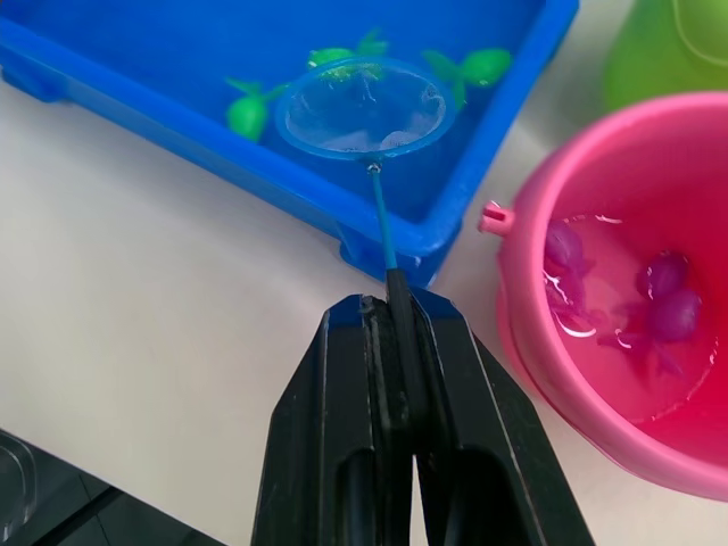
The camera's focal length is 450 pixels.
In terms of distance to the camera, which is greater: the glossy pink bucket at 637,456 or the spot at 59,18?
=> The spot at 59,18
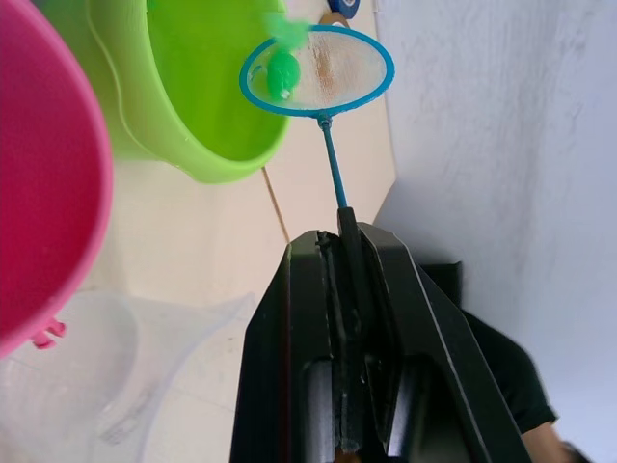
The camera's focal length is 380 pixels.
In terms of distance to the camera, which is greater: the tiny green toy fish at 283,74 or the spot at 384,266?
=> The tiny green toy fish at 283,74
